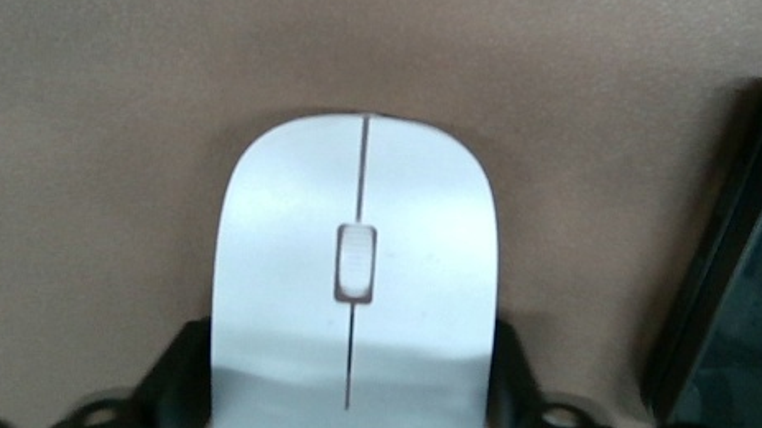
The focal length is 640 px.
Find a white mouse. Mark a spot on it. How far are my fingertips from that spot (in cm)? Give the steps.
Where the fingertips would meet: at (348, 375), depth ~ 16.4 cm
White mouse: at (356, 292), depth ~ 13.0 cm
Ahead = object depth - fingertip depth = 13.0 - 16.4 = -3.4 cm
Right of the fingertips ~ 0.4 cm
Down from the fingertips ~ -3.0 cm
Total distance = sqrt(ahead**2 + right**2 + down**2) = sqrt((-3.4)**2 + 0.4**2 + (-3.0)**2) = 4.6 cm
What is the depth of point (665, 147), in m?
0.138
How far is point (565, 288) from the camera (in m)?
0.146
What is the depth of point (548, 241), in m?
0.144
